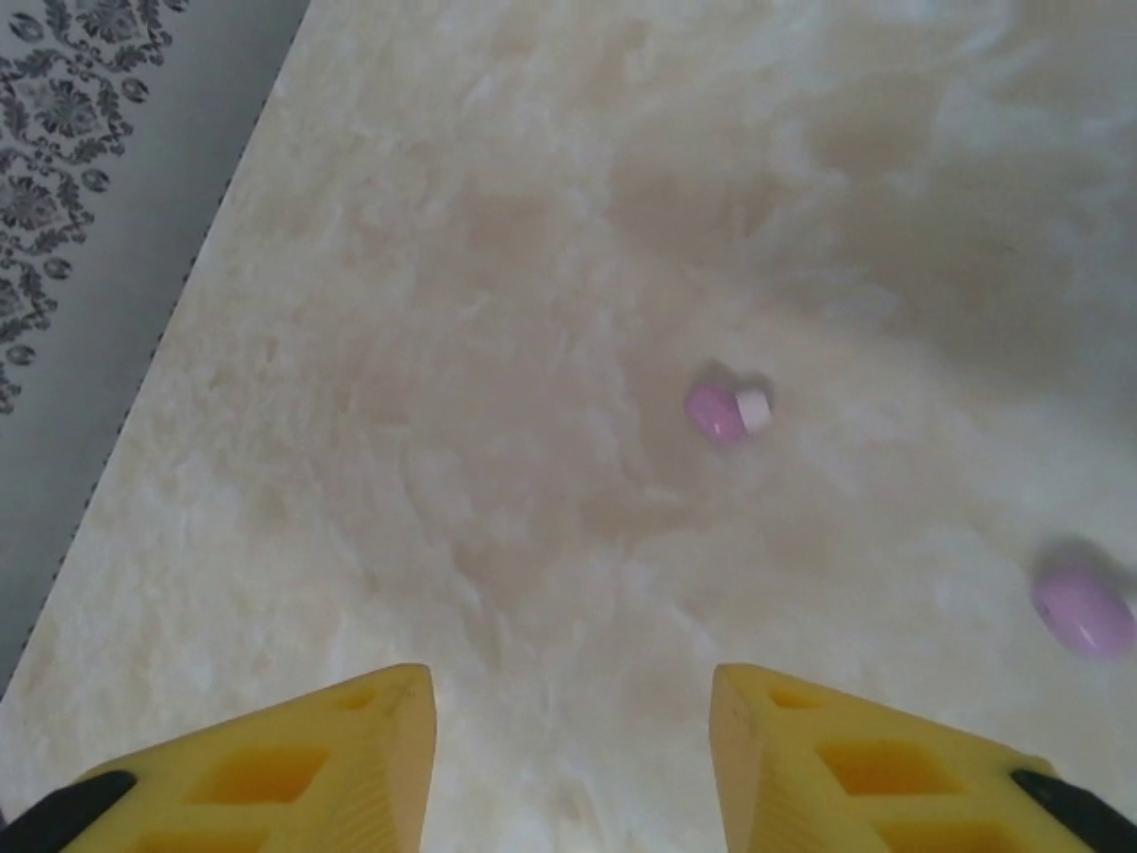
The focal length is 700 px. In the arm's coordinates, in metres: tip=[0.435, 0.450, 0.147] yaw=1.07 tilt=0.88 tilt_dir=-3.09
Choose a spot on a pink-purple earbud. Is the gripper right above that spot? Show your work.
Pink-purple earbud: at (725, 407)
Spot straight below the gripper: (814, 656)
Offset right in the image ≈ -0.018 m
Offset up in the image ≈ 0.074 m
Image right, in the arm's axes = (cos(yaw), sin(yaw)) = (cos(1.07), sin(1.07)) = (0.480, 0.877)
Image up, in the arm's axes = (-sin(yaw), cos(yaw)) = (-0.877, 0.480)
Move = offset right · image right + offset up · image up = -0.018 · (0.480, 0.877) + 0.074 · (-0.877, 0.480) = (-0.074, 0.020) m
New position = tip + move = (0.435, 0.450) + (-0.074, 0.020) = (0.361, 0.470) m
Length of the move = √((-0.074)² + 0.020²) = 0.077 m
Lined up (within 0.02 m)? 0.077 ≥ 0.02, so no
